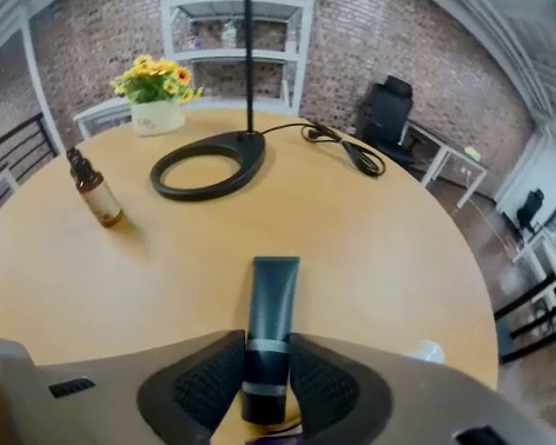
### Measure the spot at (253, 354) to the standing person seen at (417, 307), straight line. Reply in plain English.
I don't see any standing person in this image.

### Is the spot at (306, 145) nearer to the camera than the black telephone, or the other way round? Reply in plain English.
I can't find the black telephone in this picture.

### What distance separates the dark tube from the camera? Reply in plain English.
From the viewpoint of this photo, the dark tube is 4.5 inches away.

